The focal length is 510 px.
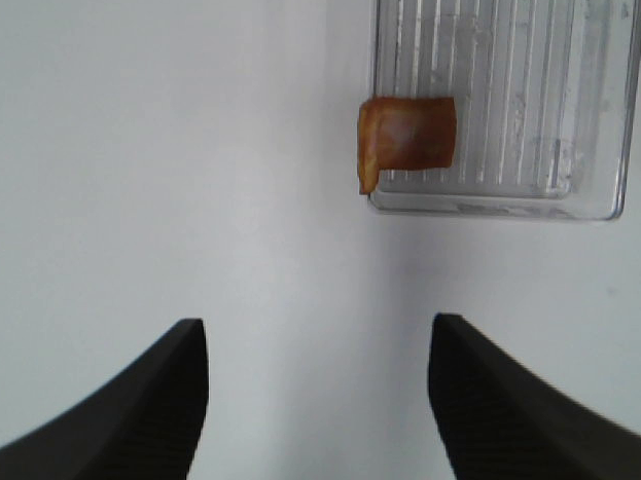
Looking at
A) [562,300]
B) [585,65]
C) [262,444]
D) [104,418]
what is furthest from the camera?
[262,444]

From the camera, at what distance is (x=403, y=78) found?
1.008 ft

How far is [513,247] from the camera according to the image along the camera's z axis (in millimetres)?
323

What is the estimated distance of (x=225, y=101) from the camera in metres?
0.314

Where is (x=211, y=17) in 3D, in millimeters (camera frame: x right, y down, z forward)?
(-66, -135, 305)

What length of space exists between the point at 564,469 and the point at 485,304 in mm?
277

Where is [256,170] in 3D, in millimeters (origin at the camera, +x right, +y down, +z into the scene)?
(-41, -45, 321)

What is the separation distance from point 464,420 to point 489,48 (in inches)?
10.27

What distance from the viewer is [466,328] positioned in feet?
0.362

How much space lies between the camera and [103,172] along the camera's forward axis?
0.324 m

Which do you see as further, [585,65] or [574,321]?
[574,321]

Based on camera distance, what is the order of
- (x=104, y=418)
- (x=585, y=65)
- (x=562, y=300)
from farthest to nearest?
(x=562, y=300) → (x=585, y=65) → (x=104, y=418)

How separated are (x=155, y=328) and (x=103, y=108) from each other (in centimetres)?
14.6

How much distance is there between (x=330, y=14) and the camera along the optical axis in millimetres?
302

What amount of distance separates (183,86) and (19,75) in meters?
0.104

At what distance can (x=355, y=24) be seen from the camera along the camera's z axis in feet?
0.993

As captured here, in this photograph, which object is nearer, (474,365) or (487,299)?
(474,365)

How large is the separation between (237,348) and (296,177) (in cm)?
12.1

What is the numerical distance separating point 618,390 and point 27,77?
42.5cm

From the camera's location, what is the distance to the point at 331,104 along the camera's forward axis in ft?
1.022

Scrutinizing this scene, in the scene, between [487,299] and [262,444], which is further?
[262,444]

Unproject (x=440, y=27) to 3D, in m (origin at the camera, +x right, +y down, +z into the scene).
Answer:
(0.072, -0.127, 0.301)

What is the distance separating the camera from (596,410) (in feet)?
1.112
